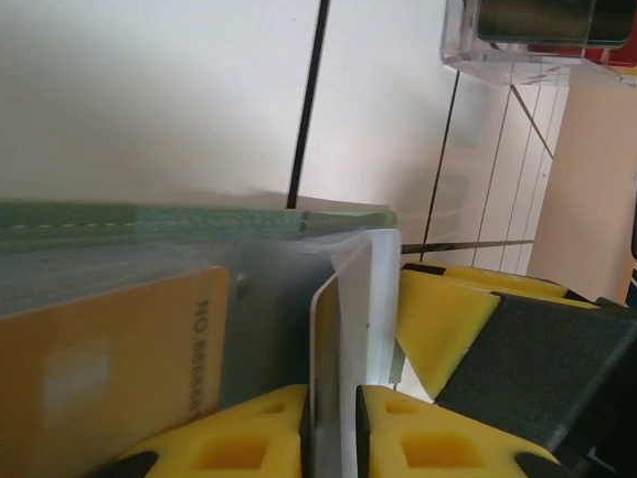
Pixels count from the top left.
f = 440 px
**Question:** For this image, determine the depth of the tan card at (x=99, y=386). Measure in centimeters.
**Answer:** 5.8 cm

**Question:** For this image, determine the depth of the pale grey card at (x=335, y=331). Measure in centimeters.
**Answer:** 10.0 cm

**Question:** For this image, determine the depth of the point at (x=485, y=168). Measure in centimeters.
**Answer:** 25.2 cm

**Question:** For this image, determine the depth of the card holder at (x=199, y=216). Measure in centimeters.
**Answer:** 8.1 cm

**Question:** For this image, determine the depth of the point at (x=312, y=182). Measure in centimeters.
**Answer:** 11.1 cm

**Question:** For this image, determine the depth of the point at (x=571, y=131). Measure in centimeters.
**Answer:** 54.1 cm

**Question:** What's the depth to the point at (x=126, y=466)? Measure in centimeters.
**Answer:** 6.0 cm

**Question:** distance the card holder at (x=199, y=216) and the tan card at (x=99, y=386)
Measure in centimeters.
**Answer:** 3.3 cm

